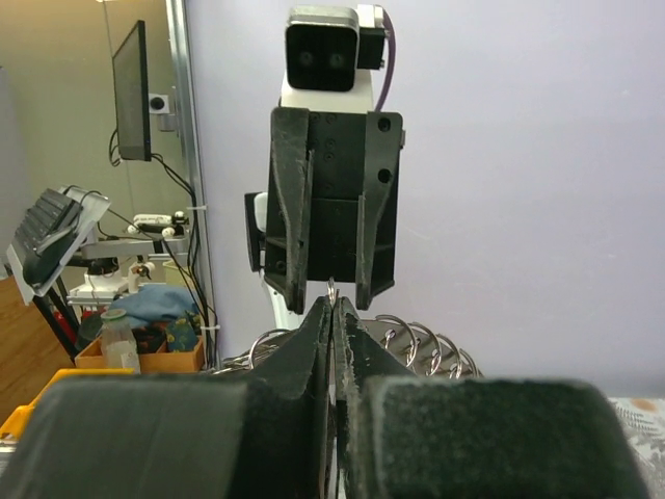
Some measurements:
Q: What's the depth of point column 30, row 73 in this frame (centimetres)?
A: 221 centimetres
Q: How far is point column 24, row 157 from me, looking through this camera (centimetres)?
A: 233 centimetres
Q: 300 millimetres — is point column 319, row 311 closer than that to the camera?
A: yes
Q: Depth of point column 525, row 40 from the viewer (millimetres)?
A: 716 millimetres
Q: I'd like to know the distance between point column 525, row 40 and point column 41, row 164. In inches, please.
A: 104 inches
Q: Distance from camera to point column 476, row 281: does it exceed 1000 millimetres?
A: no
